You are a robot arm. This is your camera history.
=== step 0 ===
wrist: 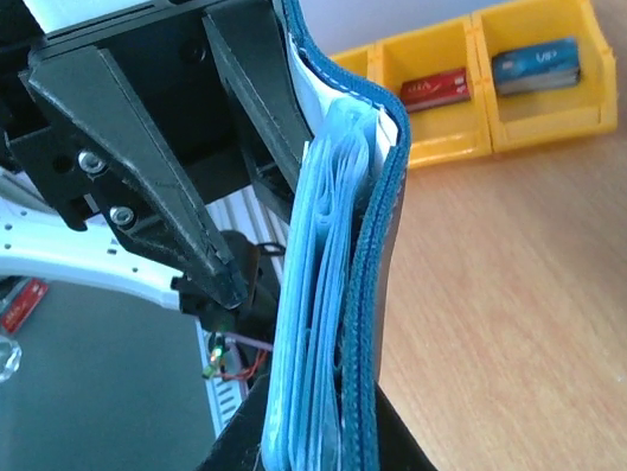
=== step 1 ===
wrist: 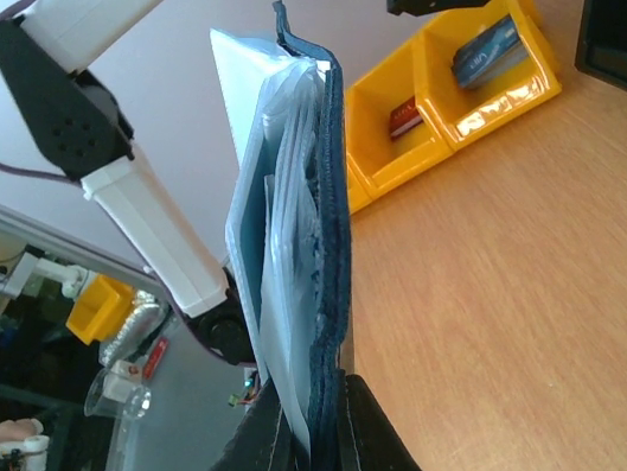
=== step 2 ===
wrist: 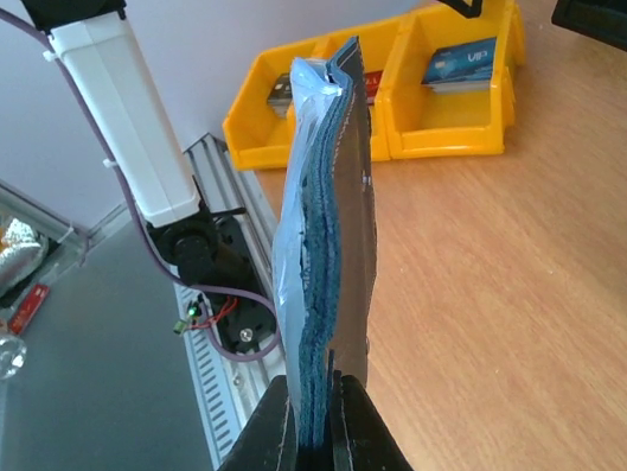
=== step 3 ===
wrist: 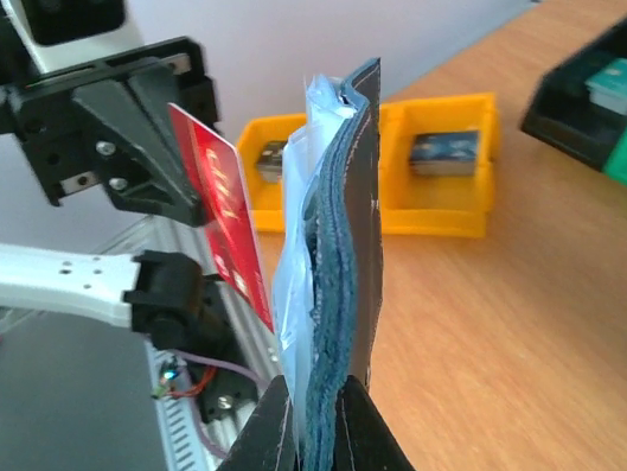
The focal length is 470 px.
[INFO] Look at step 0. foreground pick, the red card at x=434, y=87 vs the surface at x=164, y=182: surface at x=164, y=182
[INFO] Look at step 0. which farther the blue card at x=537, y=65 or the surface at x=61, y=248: blue card at x=537, y=65
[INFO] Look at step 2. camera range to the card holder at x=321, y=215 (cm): 8
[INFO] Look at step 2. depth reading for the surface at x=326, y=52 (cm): 60
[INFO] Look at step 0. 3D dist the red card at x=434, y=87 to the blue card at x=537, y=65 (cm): 12
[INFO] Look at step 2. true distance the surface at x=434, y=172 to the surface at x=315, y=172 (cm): 45
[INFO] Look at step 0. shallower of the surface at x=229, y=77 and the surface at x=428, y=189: surface at x=229, y=77
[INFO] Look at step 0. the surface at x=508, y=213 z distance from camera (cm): 50
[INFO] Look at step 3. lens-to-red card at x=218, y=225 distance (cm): 19
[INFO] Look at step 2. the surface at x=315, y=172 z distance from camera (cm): 8
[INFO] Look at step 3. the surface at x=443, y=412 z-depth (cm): 43
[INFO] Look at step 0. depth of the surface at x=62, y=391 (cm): 62
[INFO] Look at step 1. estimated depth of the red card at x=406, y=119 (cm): 63
